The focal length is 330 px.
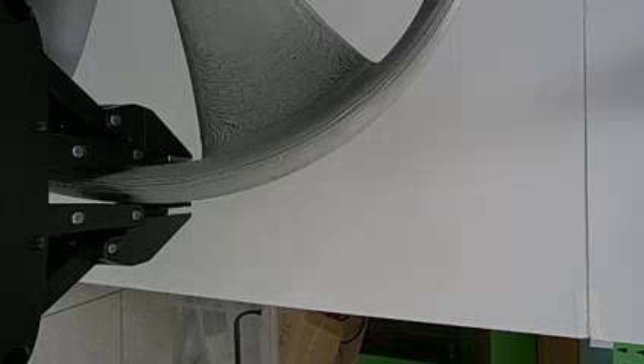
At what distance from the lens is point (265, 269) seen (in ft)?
1.43

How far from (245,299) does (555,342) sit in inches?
15.58

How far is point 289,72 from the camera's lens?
141mm

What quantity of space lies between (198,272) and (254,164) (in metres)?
0.41

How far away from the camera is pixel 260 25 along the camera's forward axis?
0.14m

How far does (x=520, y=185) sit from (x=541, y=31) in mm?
166

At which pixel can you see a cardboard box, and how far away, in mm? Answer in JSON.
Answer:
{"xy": [307, 337], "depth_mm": 771}

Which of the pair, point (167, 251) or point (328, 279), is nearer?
point (328, 279)

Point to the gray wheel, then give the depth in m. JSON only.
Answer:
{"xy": [257, 163], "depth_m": 0.114}

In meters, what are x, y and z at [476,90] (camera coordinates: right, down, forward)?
(0.169, -0.106, 0.362)

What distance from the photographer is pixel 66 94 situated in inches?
3.81

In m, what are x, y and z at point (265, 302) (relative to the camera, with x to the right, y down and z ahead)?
(-0.078, 0.156, 0.434)

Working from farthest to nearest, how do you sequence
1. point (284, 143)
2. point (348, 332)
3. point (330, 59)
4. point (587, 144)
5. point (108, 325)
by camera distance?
1. point (348, 332)
2. point (108, 325)
3. point (587, 144)
4. point (330, 59)
5. point (284, 143)

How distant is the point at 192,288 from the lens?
46.8 centimetres

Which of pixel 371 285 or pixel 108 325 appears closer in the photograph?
pixel 371 285

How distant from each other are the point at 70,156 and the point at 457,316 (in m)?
0.38

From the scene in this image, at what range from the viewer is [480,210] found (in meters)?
0.36

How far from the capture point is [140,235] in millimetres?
117

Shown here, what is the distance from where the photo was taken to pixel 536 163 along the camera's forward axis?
0.34 metres
